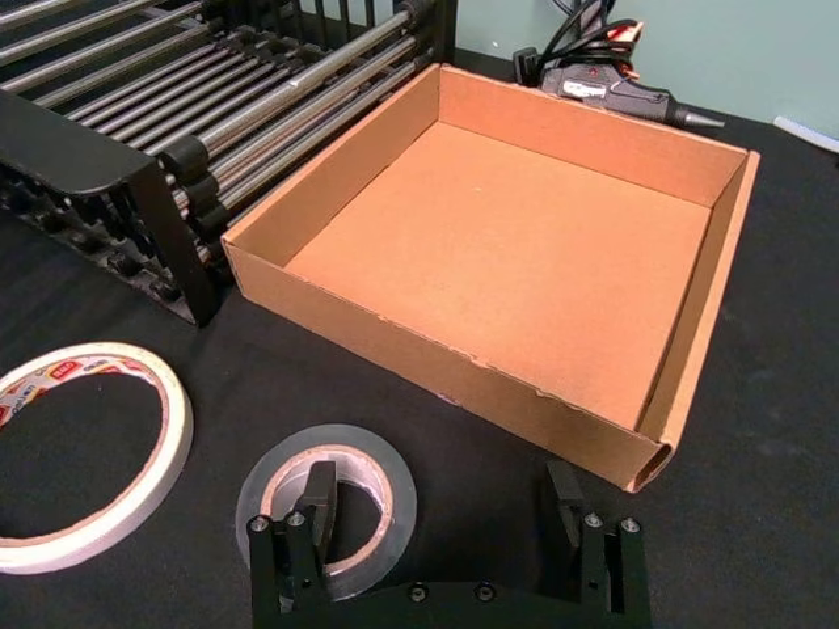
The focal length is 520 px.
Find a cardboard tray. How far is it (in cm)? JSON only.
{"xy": [517, 248], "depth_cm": 28.2}
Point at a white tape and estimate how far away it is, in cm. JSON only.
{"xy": [62, 549], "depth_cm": 17.4}
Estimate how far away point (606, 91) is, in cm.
34.5
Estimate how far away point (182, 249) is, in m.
0.22
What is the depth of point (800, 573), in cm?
17.9
